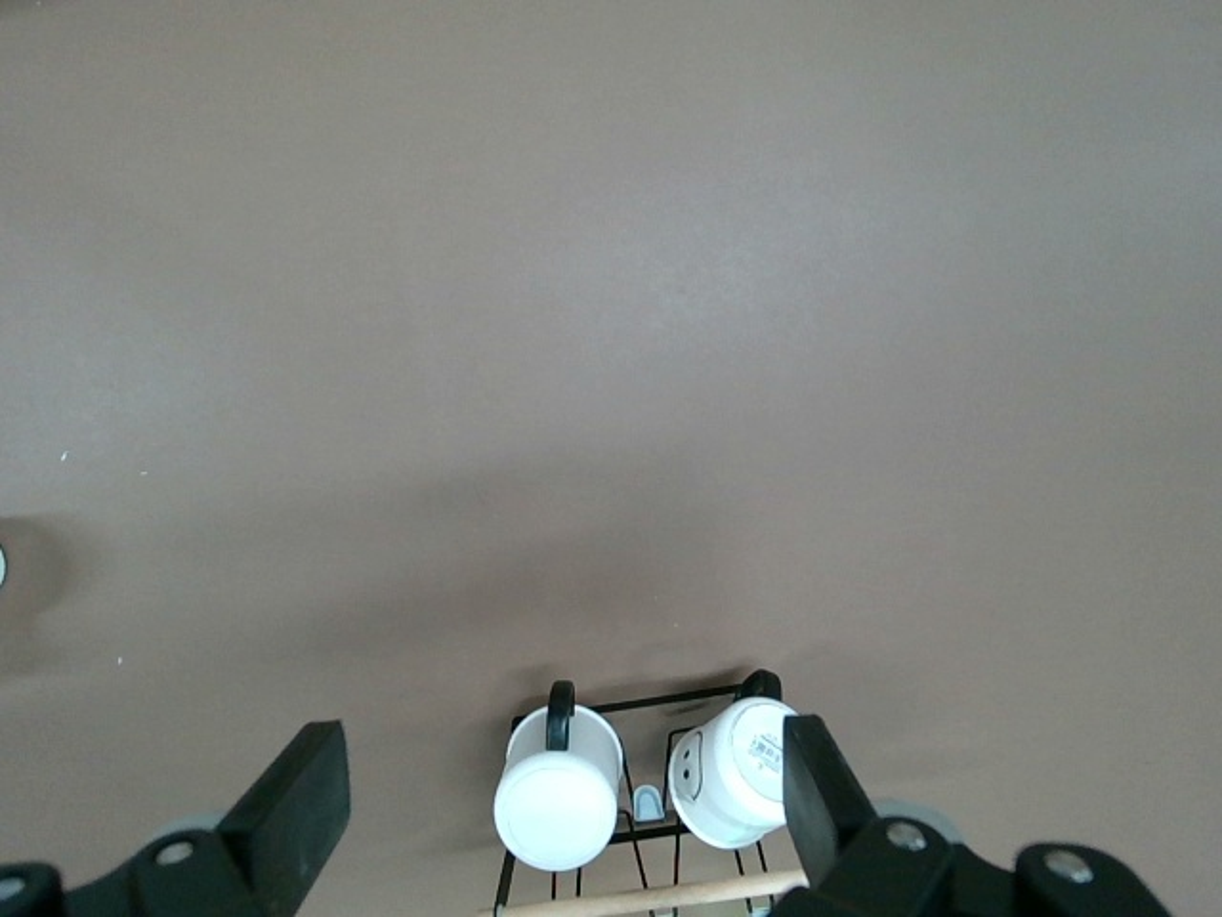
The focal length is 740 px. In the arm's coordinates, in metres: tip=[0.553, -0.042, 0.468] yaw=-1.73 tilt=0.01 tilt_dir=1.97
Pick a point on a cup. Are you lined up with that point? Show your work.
Cup: at (558, 791)
Where the gripper would land: (604, 463)
Gap right in the image ≈ -0.031 m
Gap up in the image ≈ -0.209 m
Image right, in the arm's axes = (cos(yaw), sin(yaw)) = (cos(-1.73), sin(-1.73)) = (-0.159, -0.987)
Image up, in the arm's axes = (-sin(yaw), cos(yaw)) = (0.987, -0.159)
Move = gap right × image right + gap up × image up = -0.031 × (-0.159, -0.987) + (-0.209) × (0.987, -0.159) = (-0.201, 0.064) m
Target = tip + move = (0.553, -0.042) + (-0.201, 0.064) = (0.352, 0.022) m
Distance to move = √((-0.201)² + 0.064²) = 0.211 m
Lined up (within 0.02 m)? 0.211 ≥ 0.02, so no
